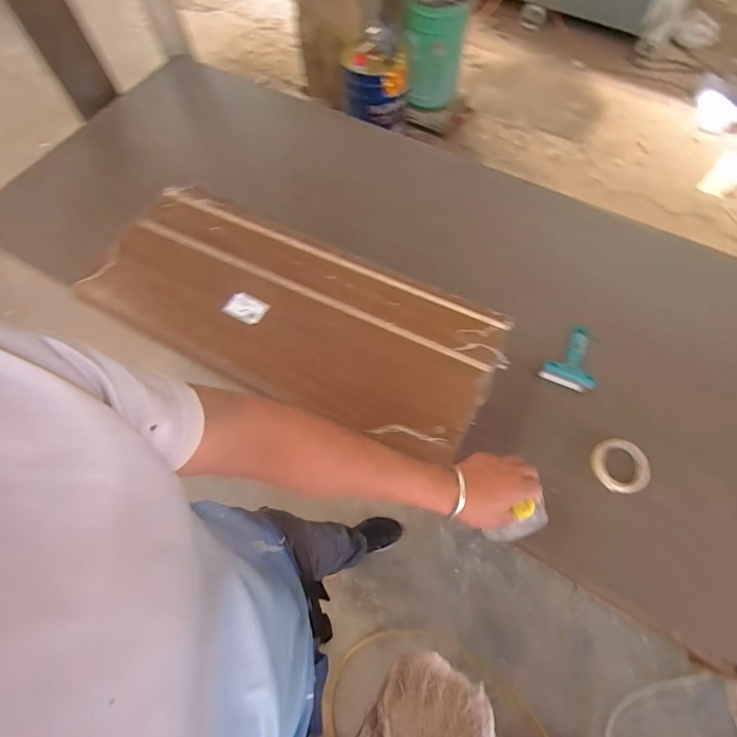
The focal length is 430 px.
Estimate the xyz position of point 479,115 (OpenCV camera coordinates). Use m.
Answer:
(0.544, -1.233, 2.092)

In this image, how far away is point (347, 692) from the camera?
1194 mm

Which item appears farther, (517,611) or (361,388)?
(517,611)

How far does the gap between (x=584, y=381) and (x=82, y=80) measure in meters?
1.639

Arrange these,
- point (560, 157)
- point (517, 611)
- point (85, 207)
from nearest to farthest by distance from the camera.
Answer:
point (85, 207) → point (517, 611) → point (560, 157)

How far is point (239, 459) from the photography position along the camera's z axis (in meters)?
0.423

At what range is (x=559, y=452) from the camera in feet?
2.727

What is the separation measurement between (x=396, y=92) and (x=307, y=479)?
5.475ft

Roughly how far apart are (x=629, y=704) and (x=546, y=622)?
25.8cm

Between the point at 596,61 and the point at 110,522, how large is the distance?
2.907m

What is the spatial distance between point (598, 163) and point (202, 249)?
187.1 centimetres

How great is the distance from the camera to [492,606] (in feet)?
4.163

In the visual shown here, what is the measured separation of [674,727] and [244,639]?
1.501 metres

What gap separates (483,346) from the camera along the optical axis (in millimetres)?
676

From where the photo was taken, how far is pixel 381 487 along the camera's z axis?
1.632ft

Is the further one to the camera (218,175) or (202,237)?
(218,175)

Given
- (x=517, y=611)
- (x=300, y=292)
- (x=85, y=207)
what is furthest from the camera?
(x=517, y=611)

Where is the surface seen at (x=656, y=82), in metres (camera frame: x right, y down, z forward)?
(1.440, -1.429, 2.145)

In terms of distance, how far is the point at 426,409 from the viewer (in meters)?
0.640

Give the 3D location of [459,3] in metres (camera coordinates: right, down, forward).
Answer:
(0.359, -1.445, 1.699)

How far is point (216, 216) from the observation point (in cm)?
80.0

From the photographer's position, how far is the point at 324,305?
718 millimetres

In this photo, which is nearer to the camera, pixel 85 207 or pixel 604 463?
pixel 604 463
